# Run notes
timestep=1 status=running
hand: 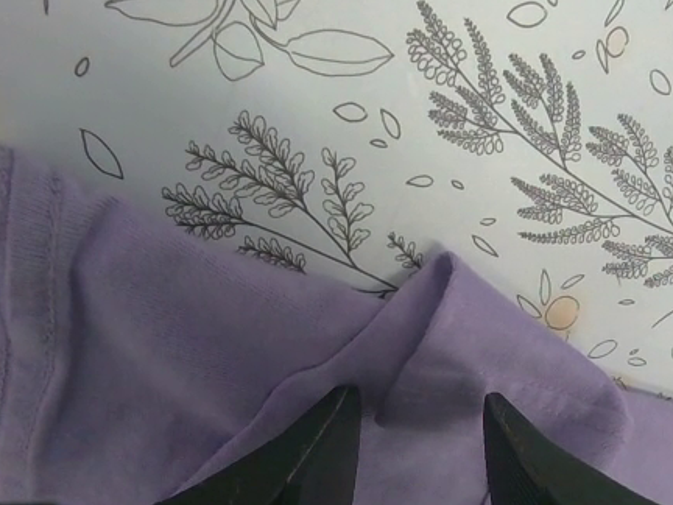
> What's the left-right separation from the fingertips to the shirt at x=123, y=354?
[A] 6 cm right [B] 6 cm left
B
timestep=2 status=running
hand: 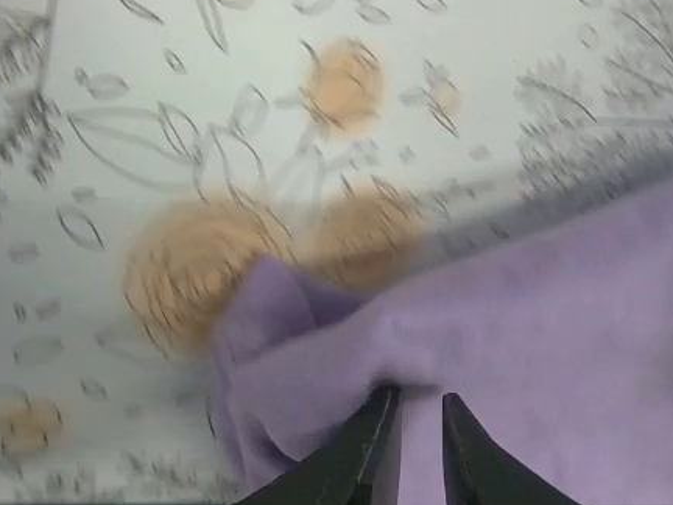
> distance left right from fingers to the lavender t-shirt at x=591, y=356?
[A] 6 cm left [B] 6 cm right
B
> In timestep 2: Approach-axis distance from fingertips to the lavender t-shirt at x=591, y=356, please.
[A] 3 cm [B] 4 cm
B
